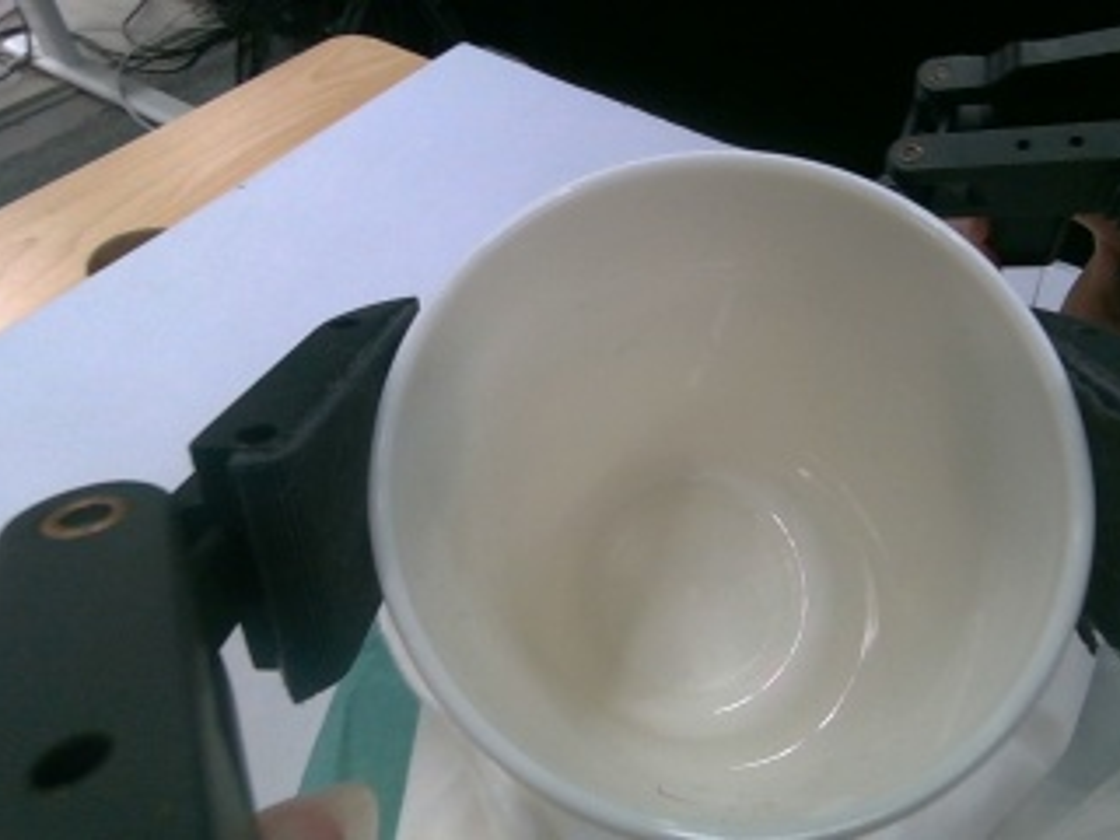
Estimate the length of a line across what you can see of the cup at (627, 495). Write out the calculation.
Actual span: about 7.8 cm
Opposite edges: (372, 495), (1090, 495)
Span in the image = 1090 - 372 = 718 px
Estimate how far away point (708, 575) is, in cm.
12.5
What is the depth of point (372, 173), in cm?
40.4
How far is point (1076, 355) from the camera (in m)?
0.09
